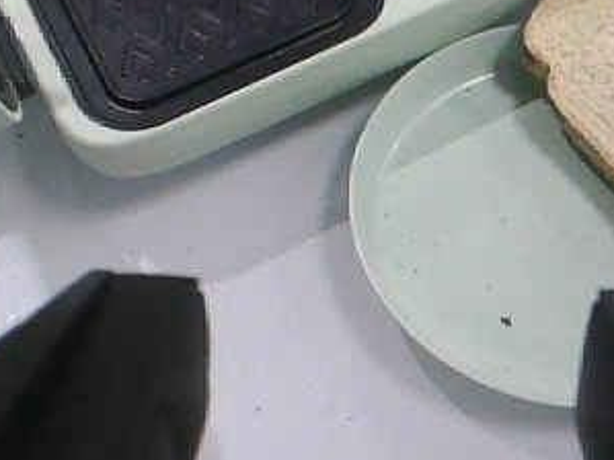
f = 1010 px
> Is the camera more than 89 centimeters away from the spot at pixel <504, 385>? Reply YES or NO.
NO.
> Is the camera more than 70 centimeters away from the spot at pixel <612, 185>? Reply YES or NO.
NO.
> Is the camera more than 80 centimeters away from the spot at pixel <571, 235>? Reply YES or NO.
NO.
